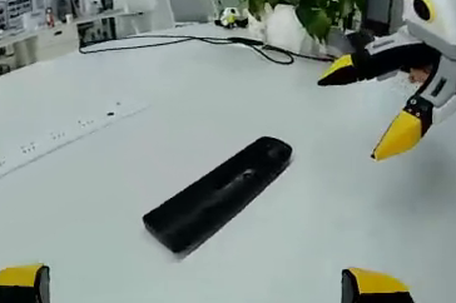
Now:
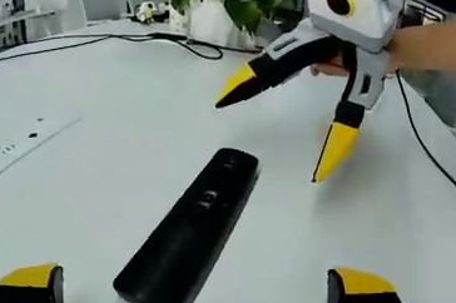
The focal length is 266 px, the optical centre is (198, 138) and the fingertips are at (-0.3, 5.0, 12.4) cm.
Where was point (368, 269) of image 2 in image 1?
[382, 270]
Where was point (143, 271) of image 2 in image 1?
[169, 212]
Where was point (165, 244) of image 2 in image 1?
[194, 198]
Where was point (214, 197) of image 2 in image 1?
[251, 175]
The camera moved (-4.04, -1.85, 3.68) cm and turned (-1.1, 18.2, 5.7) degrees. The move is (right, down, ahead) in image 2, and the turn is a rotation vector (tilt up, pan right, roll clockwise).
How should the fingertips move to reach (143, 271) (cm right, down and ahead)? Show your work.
Same point in image 1: (169, 212)
Lens distortion: too large to triangulate
Estimated depth ≈ 13.1 cm
Right of the camera ≈ -3.0 cm
Down from the camera ≈ 7.3 cm
Offset = (right, down, depth) - fingertips = (-3.0, 7.3, 13.1) - (-0.3, 5.0, 12.4) = (-2.7, 2.3, 0.7) cm
Would closing now pinch that exact spot? no
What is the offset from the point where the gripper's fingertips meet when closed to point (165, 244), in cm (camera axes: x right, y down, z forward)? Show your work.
Same point in image 1: (194, 198)
Lens distortion: small
Corrected for the turn = (194, 198) rotated by (1.1, -18.2, -5.7) degrees = (113, 200)
Disparity in x = 113 - 165 = -52 px
Pixels from centre = 113 - 198 = -85 px
Depth = (focal length · move right - pixels from centre · move ahead) / disparity = (266 · (-4.04) - (-85) · 3.68) / (-52) = (-1074.64 - (-312.8)) / (-52) = -761.84 / (-52) = 14.7 cm
Right of the camera ≈ -1.9 cm
Down from the camera ≈ 6.2 cm
Offset = (right, down, depth) - fingertips = (-1.9, 6.2, 14.7) - (-0.3, 5.0, 12.4) = (-1.6, 1.2, 2.3) cm
Would closing now pinch that exact spot? no
